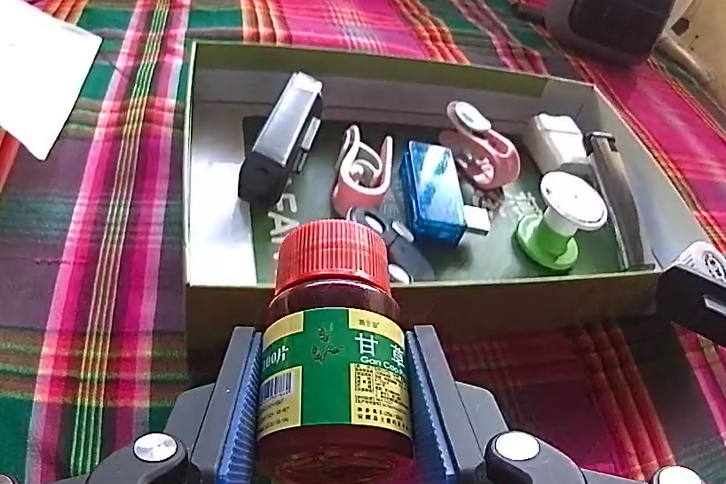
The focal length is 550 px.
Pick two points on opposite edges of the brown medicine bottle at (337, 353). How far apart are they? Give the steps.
Actual span ≈ 2.9 cm
Edges: (261, 353), (404, 353)
Apparent span = 404 - 261 = 143 px
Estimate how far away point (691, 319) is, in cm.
14.6
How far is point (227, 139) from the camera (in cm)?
25.8
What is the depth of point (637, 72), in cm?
46.6
